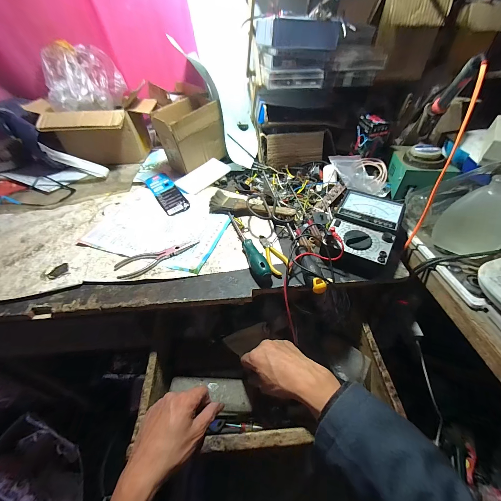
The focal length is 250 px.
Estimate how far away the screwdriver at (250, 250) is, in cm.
47.3
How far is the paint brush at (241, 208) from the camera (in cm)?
53.3
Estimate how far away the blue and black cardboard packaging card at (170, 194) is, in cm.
61.2
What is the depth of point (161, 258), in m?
0.468
